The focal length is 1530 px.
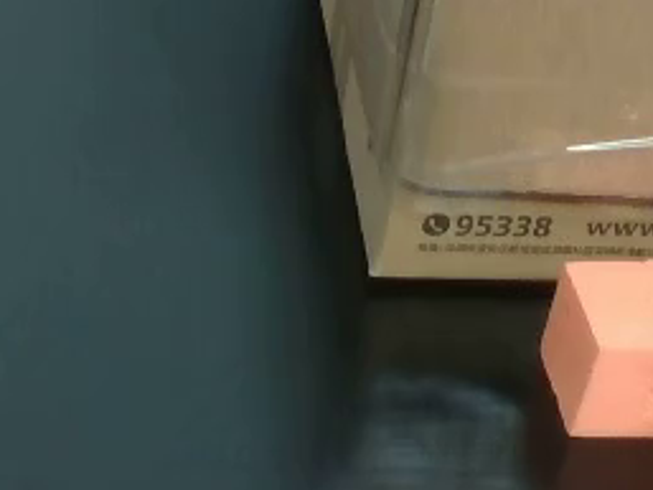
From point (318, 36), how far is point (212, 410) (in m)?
0.21

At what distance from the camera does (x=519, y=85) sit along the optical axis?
43.1 cm

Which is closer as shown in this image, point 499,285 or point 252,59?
point 499,285

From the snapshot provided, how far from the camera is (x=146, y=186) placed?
1.653ft

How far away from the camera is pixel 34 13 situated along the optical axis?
577 millimetres

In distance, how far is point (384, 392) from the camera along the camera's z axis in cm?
44.4

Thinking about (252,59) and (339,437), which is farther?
(252,59)

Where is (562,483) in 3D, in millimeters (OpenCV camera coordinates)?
(65, 66, 426)

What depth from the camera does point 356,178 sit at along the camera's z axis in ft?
1.66

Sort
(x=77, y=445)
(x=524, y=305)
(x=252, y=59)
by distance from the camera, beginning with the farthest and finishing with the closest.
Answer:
(x=252, y=59) → (x=524, y=305) → (x=77, y=445)

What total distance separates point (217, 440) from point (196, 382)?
0.02 m

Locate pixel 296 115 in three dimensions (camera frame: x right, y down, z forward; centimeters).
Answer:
(-1.1, -4.6, 54.6)

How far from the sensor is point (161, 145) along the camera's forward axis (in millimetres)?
522

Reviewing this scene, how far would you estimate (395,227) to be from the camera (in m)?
0.47

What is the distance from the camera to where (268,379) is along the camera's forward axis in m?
0.44

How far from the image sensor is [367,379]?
0.45m

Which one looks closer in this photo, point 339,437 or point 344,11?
point 339,437

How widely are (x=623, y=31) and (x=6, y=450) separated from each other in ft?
0.66

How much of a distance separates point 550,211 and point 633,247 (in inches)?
1.31

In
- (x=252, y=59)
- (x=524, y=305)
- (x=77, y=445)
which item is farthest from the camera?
(x=252, y=59)

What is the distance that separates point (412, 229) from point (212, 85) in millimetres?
123

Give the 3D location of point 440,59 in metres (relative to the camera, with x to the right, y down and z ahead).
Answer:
(0.031, -0.051, 0.422)
